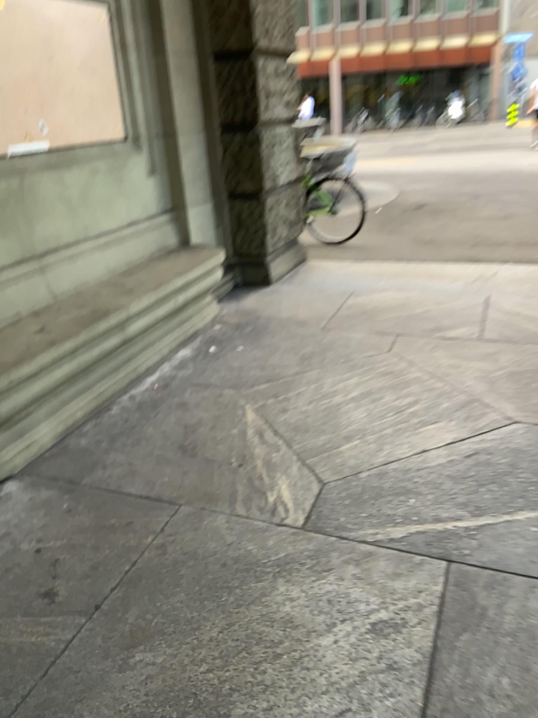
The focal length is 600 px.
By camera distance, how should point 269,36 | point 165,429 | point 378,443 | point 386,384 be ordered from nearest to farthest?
point 378,443 → point 165,429 → point 386,384 → point 269,36

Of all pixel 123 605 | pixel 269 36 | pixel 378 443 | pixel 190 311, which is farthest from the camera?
pixel 269 36

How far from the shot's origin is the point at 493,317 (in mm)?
3902

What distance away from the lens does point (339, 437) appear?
2.66 m

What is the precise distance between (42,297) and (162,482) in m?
1.29

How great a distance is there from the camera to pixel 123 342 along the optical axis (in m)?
3.14

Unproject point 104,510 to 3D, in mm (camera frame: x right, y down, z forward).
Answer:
(-623, 604, 2279)

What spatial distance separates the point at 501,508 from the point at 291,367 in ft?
4.87

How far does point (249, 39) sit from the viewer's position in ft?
14.5

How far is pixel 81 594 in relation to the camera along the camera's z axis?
1894 millimetres

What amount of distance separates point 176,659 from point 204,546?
44 centimetres

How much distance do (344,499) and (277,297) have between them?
98.0 inches

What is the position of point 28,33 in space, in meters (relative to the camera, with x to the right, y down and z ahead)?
(-1.18, -1.56, 2.95)

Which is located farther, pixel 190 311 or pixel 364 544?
pixel 190 311

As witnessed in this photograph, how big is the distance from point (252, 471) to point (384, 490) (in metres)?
0.54

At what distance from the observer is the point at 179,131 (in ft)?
13.9

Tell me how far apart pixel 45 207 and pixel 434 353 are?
89.0 inches

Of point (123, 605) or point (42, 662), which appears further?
point (123, 605)

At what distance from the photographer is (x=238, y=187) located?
477 cm

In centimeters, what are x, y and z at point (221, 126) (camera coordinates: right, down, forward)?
(-36, -172, 460)

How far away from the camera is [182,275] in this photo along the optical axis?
3.63 m

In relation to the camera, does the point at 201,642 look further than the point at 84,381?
No

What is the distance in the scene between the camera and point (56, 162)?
3186mm
